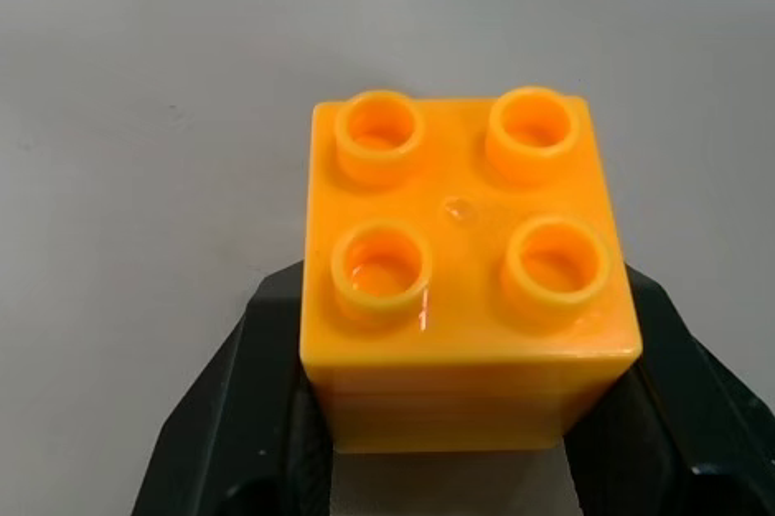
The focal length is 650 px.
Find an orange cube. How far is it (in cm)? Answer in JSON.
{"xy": [469, 315], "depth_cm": 6.6}
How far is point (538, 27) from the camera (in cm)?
13.9
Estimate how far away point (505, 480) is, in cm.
8.6
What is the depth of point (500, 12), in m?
0.141
